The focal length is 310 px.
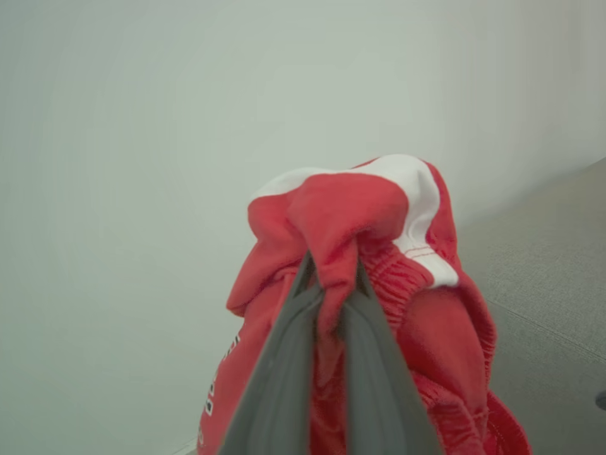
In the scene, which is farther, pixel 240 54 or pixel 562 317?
pixel 240 54

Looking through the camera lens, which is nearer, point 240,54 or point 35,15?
point 35,15

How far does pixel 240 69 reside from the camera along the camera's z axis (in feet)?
1.562

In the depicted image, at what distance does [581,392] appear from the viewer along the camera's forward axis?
328mm

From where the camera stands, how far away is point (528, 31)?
730 mm

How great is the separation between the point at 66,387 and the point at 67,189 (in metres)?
0.307

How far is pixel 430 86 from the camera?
0.639 m

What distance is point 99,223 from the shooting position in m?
0.446

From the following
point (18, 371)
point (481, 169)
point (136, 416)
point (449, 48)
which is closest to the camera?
point (18, 371)

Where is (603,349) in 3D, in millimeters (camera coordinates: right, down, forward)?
(369, 149, 325)

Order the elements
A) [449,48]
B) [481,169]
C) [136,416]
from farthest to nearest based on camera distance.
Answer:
[481,169] → [449,48] → [136,416]

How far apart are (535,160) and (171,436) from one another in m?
1.196

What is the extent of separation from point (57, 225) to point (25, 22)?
243mm

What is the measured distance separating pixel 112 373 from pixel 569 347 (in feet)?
2.214

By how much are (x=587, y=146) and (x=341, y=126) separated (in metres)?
1.086

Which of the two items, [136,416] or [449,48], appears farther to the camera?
[449,48]

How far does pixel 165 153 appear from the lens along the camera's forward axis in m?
0.460

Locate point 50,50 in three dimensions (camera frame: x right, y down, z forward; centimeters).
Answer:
(-30.1, -21.2, 37.8)

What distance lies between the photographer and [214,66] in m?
0.459

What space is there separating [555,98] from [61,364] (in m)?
1.339

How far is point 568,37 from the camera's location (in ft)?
2.671

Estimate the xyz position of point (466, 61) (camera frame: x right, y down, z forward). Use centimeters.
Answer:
(37.2, -37.7, 66.6)

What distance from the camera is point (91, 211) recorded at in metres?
0.438
